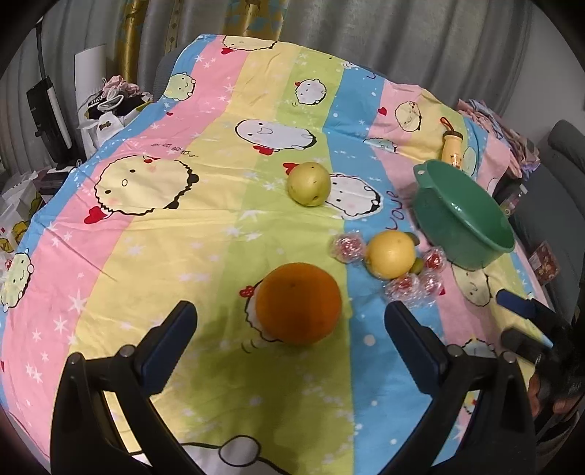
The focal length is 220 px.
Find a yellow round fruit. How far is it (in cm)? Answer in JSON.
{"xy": [391, 254], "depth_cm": 20.5}
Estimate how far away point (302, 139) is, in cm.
42.8
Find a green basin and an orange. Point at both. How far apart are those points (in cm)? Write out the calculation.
Green basin: at (457, 215), depth ≈ 21.9 cm
Orange: at (297, 297), depth ≈ 14.5 cm
Offset across the image ≈ 20.9 cm
Depth offset = 21.9 - 14.5 = 7.4 cm
Straight-line distance = √(offset across the image² + depth offset²) = √(20.9² + 7.4²) = 22.2 cm
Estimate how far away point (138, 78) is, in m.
0.57
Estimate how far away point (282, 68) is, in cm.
43.5
